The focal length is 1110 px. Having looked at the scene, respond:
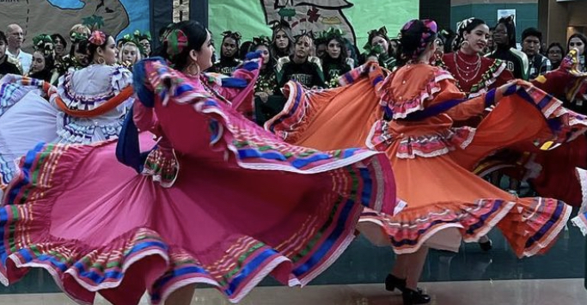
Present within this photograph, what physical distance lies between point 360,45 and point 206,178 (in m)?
10.5

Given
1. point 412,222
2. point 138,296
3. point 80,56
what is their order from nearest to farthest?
point 138,296 < point 412,222 < point 80,56

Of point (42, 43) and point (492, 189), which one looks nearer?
point (492, 189)

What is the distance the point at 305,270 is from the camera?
4.67 m

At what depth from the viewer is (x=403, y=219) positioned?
19.0 ft

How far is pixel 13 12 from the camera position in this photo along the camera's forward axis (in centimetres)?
1398

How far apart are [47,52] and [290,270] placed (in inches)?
241

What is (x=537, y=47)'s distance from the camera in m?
10.9

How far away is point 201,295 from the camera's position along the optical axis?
6360mm

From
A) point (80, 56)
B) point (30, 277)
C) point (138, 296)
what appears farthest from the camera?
point (80, 56)

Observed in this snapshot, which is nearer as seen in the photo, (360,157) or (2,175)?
(360,157)

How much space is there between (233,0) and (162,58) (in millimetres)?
9978

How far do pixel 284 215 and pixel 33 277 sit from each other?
2637mm

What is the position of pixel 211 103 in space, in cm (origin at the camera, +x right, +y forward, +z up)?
(-33, 451, 20)

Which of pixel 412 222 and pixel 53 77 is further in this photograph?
pixel 53 77

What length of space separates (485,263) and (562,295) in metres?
1.07

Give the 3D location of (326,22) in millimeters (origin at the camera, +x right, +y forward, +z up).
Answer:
(426, 14886, 1718)

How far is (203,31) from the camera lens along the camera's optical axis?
4735 millimetres

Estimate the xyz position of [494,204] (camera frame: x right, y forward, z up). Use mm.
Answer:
(1042, 5874, -274)

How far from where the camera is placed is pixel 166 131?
4740mm

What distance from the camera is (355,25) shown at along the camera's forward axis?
1497cm

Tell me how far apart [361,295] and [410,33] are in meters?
1.52

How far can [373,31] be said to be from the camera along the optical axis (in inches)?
518
